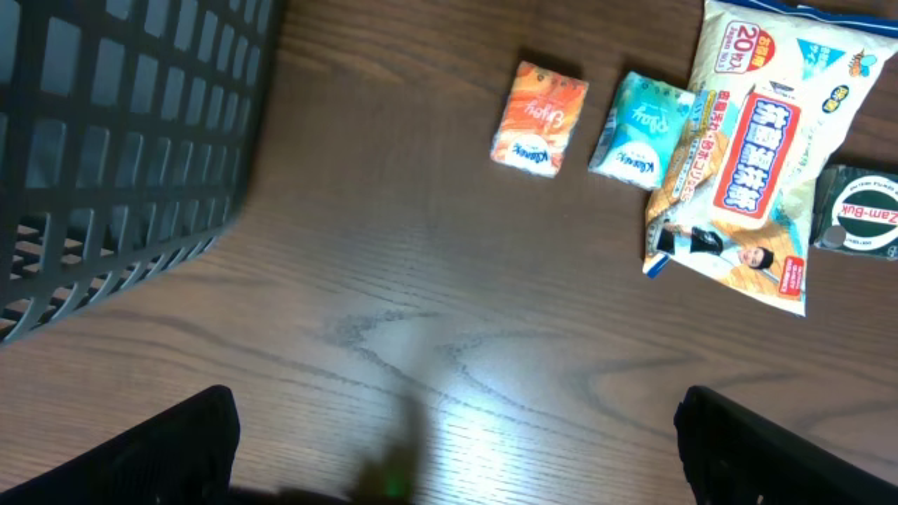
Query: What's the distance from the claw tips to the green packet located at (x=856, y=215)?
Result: 39.3 cm
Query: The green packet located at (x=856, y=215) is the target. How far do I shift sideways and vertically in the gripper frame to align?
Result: right: 30.2 cm, down: 5.1 cm
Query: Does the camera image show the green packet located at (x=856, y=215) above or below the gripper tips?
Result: above
